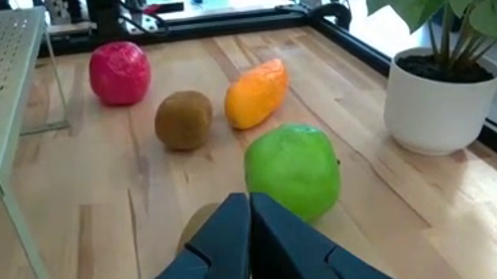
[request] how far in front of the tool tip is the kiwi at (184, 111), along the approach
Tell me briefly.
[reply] Something like 309 millimetres.
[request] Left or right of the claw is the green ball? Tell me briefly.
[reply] I'd say right.
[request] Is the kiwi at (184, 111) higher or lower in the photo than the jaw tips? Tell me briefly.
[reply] In the photo, the kiwi at (184, 111) appears higher than the jaw tips.
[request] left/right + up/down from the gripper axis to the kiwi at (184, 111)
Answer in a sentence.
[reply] It's 41 millimetres to the left and 64 millimetres down in the gripper's frame.
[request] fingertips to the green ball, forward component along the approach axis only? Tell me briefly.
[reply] Looks like 188 millimetres.
